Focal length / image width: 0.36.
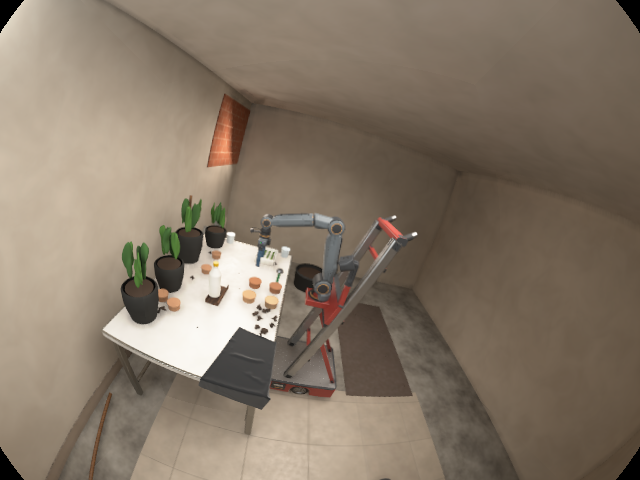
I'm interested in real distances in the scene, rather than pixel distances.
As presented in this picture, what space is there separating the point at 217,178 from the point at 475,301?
12.762ft

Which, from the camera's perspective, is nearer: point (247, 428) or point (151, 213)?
point (247, 428)

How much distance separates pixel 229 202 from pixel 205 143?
62.61 inches

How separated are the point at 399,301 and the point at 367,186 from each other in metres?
2.033

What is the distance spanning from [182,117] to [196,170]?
0.708 metres

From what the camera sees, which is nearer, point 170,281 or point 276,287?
point 170,281

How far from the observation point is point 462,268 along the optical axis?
301.0cm

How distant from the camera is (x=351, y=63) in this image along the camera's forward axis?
1101mm

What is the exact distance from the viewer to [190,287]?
1495 mm

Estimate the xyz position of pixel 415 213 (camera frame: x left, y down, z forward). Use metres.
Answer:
(-1.682, -0.467, 3.793)

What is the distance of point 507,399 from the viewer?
1.448 m

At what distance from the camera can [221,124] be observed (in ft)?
7.642

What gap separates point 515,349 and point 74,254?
3.786 m

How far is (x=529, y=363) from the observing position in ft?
4.593

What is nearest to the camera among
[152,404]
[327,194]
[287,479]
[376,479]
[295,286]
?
[287,479]

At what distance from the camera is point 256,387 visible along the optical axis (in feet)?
3.133

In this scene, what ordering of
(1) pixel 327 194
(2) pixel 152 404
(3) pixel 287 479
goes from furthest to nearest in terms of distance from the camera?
(1) pixel 327 194
(2) pixel 152 404
(3) pixel 287 479

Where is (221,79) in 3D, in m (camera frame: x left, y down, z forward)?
(1.051, -1.713, 1.877)

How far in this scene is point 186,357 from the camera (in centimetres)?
96.3

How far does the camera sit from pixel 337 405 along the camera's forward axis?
5.413 ft

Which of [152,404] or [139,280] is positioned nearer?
[139,280]

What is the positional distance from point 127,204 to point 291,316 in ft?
7.033

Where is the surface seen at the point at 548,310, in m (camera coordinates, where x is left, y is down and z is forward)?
(-2.286, 0.705, 1.402)
